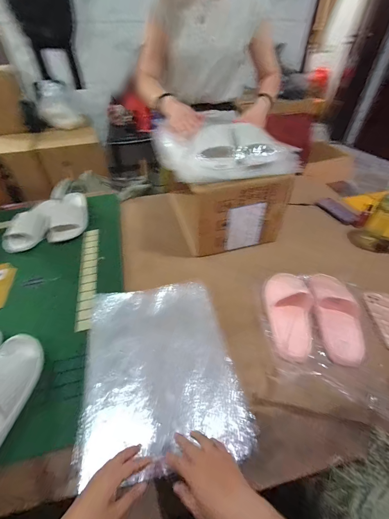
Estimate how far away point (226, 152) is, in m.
0.651
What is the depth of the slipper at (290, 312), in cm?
62.3
